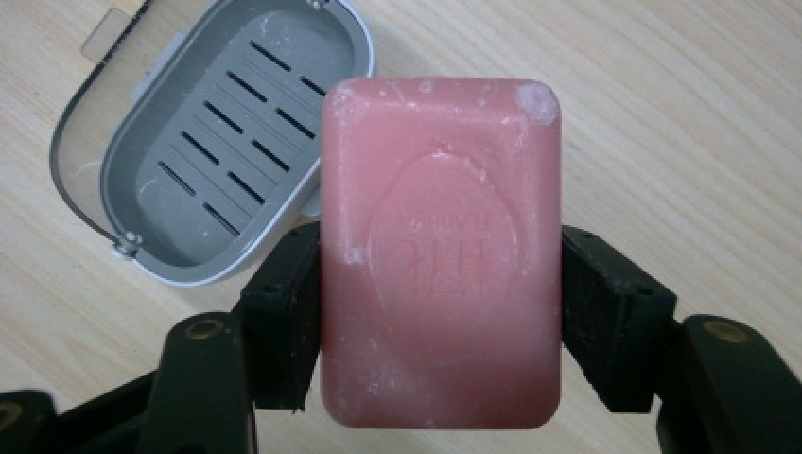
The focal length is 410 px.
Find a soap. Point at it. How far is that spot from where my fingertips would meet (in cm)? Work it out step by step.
Where the fingertips would meet: pixel (432, 250), depth ~ 11.2 cm
Soap: pixel (441, 224), depth ~ 8.3 cm
Forward = object depth - fingertip depth = 8.3 - 11.2 = -2.9 cm
Right of the fingertips ~ 0.0 cm
Down from the fingertips ~ -0.7 cm
Total distance = sqrt(forward**2 + right**2 + down**2) = sqrt((-2.9)**2 + 0.0**2 + (-0.7)**2) = 3.0 cm
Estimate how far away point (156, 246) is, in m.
0.16
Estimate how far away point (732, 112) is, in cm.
20.6
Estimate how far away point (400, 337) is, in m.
0.08
